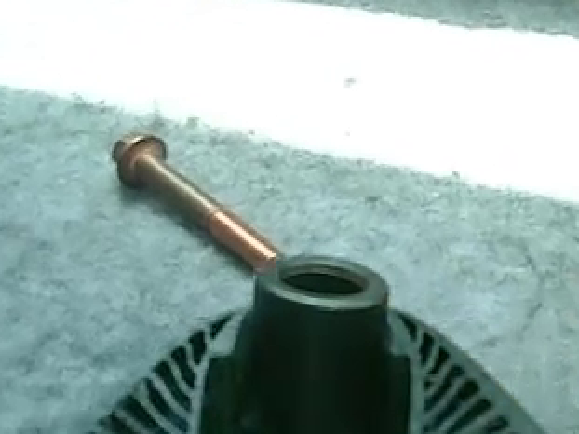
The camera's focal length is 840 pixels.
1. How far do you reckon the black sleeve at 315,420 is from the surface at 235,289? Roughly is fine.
About 0.14 m, straight-line.
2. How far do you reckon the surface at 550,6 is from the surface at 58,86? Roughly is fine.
About 0.21 m, straight-line.
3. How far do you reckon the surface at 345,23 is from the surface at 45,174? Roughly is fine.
About 0.14 m, straight-line.
